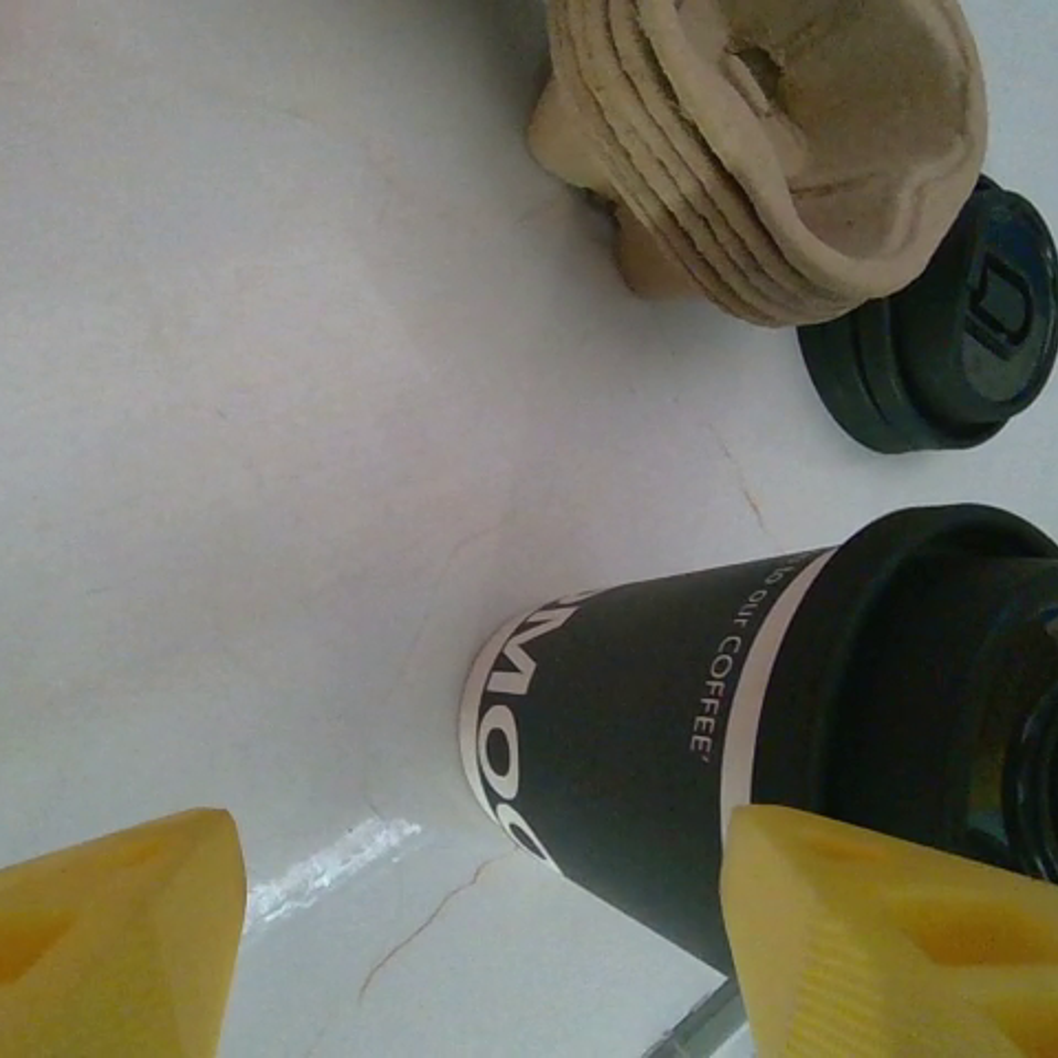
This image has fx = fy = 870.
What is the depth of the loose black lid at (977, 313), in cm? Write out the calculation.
Actual size ≈ 8.6 cm
Edge pixels: (843, 427), (1054, 249)
Size in pixels = √((1054 - 843)² + (427 - 249)²) = 276 px
Depth = focal length · actual size / size in pixels = 870 · 8.6 / 276 = 27.1 cm
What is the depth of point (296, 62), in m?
0.20
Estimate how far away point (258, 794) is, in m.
0.18
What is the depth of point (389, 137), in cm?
21.1
